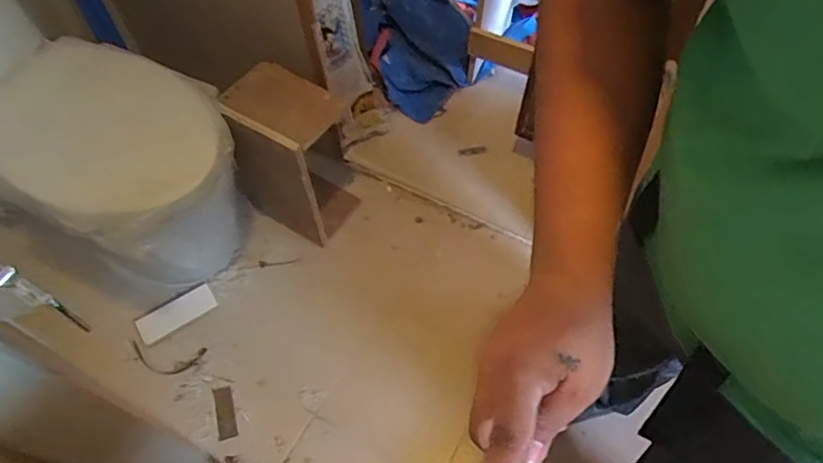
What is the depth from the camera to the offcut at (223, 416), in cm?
123.2
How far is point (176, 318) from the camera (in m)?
1.33
